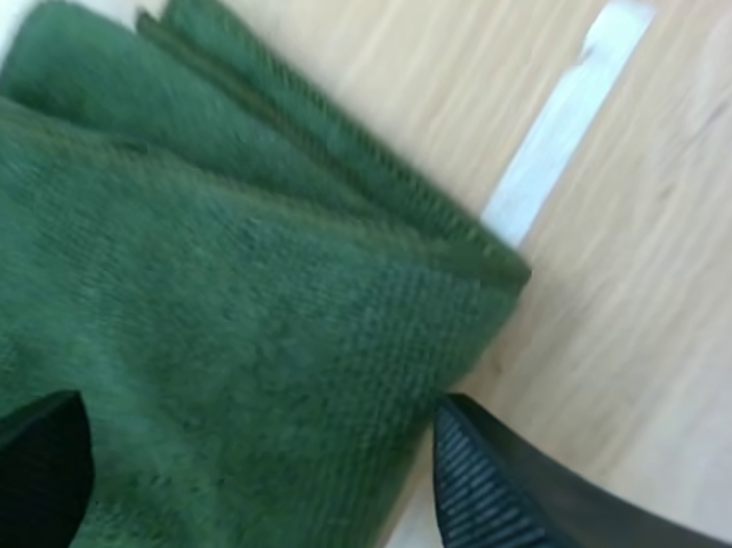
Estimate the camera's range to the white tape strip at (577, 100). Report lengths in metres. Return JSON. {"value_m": 0.123}
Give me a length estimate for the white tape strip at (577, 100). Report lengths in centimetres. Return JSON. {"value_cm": 5.3}
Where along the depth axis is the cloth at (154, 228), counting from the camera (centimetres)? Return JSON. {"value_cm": 13.2}
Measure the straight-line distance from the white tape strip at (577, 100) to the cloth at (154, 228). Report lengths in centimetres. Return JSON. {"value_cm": 9.1}
